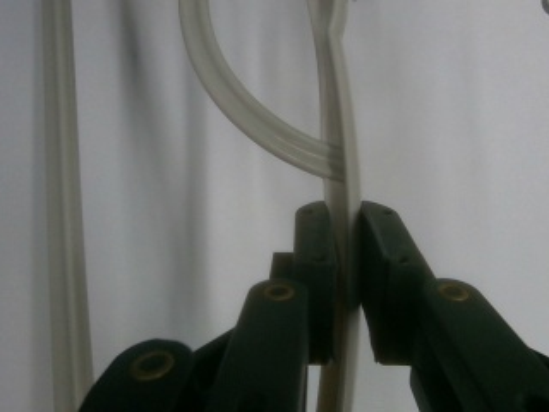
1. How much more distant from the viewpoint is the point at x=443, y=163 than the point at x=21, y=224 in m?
About 0.070 metres
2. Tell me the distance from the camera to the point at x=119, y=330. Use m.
About 0.178 metres
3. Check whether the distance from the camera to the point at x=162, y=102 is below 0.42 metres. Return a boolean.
True
